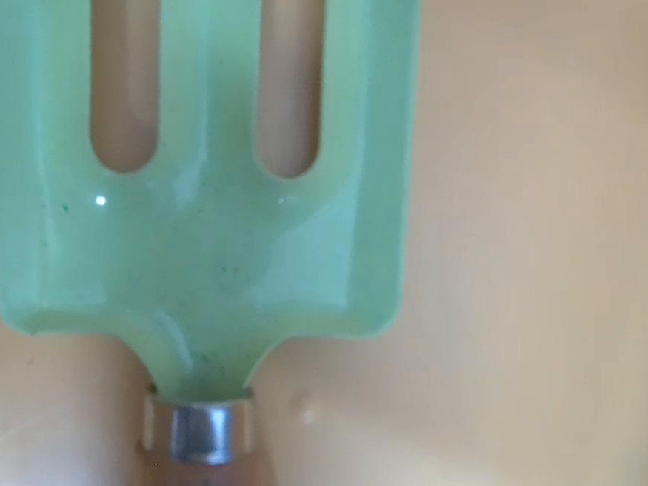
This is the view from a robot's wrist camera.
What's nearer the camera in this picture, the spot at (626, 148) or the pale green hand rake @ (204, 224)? the pale green hand rake @ (204, 224)
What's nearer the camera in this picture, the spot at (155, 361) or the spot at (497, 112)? the spot at (155, 361)
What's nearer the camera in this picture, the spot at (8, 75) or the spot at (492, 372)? the spot at (8, 75)
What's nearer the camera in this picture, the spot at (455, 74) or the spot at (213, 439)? the spot at (213, 439)
